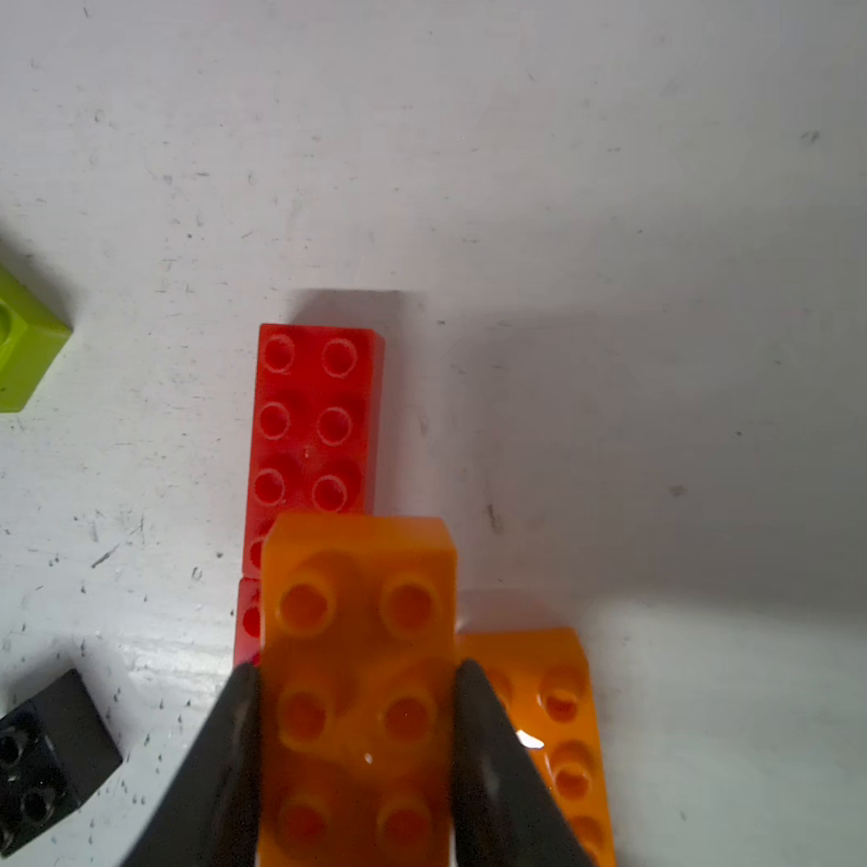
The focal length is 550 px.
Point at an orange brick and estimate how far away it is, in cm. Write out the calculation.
Pixel: (358, 572)
Edges: (263, 692), (451, 695)
Apparent span = √((451 − 263)² + (695 − 692)²) = 188 px
True span ≈ 3.0 cm
Distance = focal length × true span ÷ apparent span = 550 × 3.0 ÷ 188 = 8.8 cm
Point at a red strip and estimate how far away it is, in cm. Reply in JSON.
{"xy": [315, 417], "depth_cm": 14.5}
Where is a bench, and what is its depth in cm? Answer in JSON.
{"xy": [765, 317], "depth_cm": 14.2}
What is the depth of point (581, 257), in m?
0.151
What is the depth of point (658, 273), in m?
0.147
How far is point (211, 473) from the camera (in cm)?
17.0
